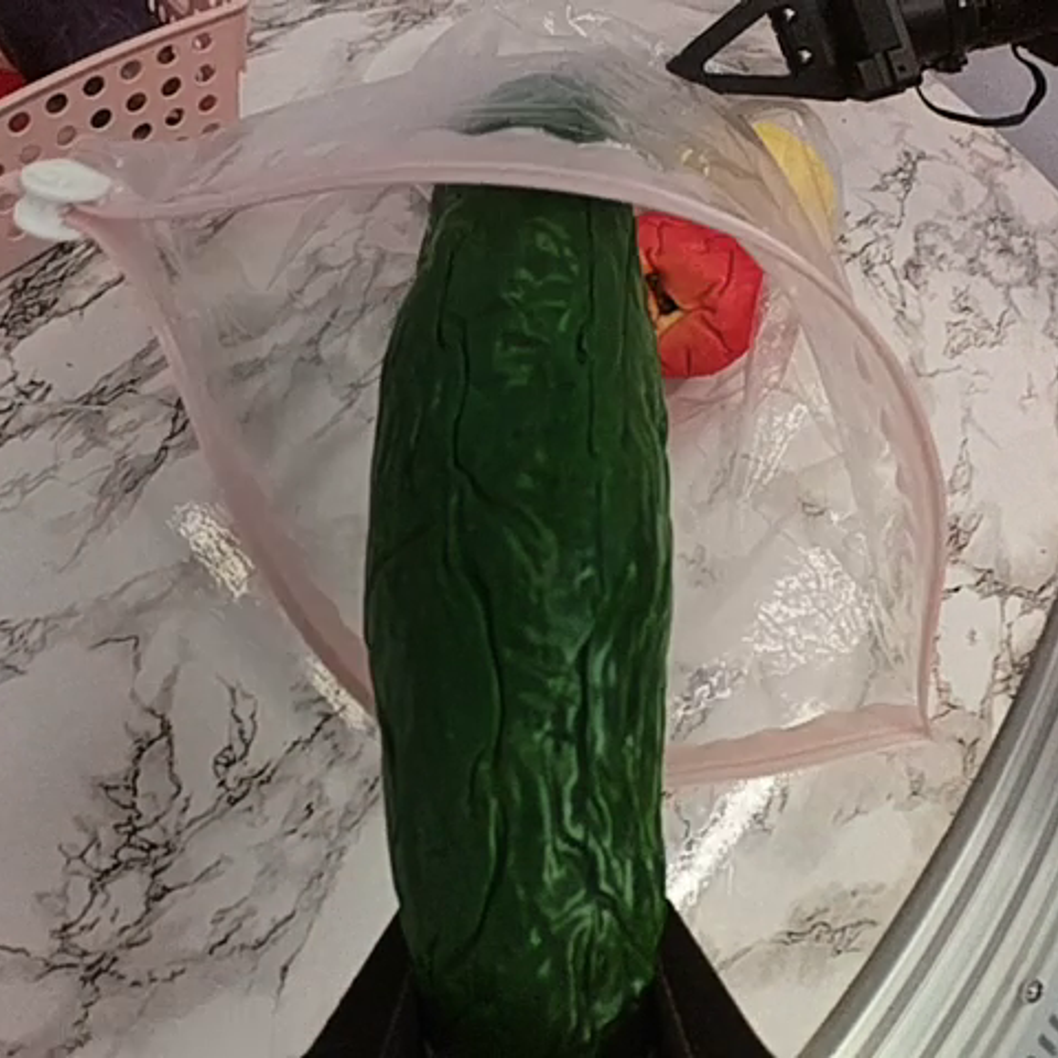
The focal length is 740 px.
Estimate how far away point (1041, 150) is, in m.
0.48
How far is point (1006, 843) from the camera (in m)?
0.25
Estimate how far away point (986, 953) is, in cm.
22.7
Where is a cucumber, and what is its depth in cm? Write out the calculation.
Location: (519, 574)
Edge pixels: (366, 621), (668, 621)
Apparent size = 668 - 366 = 302 px
True size: about 2.9 cm
Distance = focal length * true size / apparent size = 740 * 2.9 / 302 = 7.1 cm
